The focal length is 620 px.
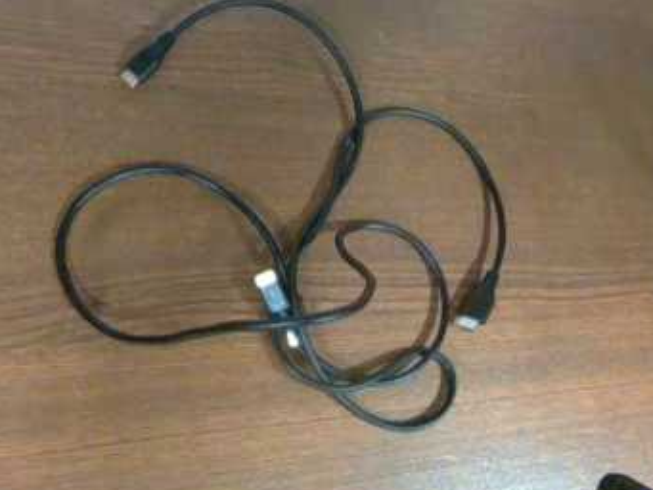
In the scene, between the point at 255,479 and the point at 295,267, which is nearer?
the point at 255,479

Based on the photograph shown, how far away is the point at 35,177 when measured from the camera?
38.2cm

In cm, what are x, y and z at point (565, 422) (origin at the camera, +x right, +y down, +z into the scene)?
(18.4, 13.7, 47.8)

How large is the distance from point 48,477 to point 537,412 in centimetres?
34.4

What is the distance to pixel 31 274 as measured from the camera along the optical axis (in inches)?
14.37

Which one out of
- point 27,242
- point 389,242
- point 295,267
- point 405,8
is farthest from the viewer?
point 405,8

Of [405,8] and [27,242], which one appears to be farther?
[405,8]

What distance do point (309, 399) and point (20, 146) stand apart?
9.61 inches

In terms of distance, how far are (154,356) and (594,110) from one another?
449 mm

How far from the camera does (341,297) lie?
1.432 ft

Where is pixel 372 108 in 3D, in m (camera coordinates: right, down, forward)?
(0.035, -0.105, 0.490)

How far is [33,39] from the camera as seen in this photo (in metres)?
0.406

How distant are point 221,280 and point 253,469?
0.123 metres

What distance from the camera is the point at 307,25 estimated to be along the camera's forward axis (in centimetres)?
48.9

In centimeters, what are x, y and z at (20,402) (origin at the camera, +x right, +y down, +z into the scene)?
(-17.6, 9.0, 34.4)

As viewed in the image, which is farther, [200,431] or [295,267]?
[295,267]

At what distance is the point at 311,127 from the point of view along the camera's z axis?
18.32 inches

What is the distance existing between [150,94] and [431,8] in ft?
0.845

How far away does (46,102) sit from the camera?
39.7cm

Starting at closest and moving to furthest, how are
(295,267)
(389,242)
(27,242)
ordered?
(27,242) → (295,267) → (389,242)

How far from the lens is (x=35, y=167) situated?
38.4 centimetres

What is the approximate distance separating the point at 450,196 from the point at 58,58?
0.299 meters

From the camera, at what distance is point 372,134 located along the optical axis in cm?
48.3
